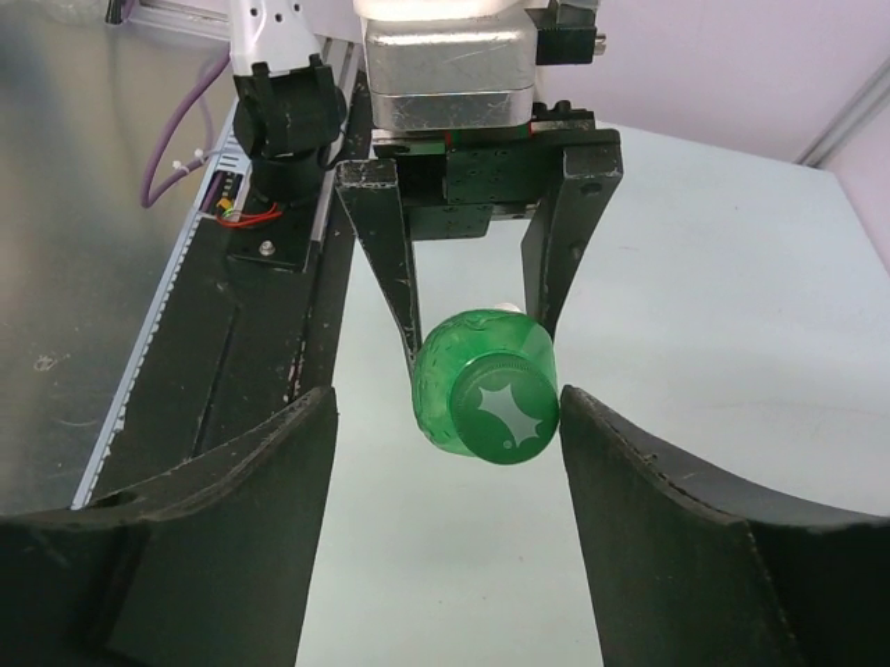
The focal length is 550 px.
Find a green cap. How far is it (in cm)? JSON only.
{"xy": [505, 402], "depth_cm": 14.9}
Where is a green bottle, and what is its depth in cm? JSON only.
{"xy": [483, 382], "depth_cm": 14.9}
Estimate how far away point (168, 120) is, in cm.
59.5
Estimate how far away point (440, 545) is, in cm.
41.0
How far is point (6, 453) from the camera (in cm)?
37.9
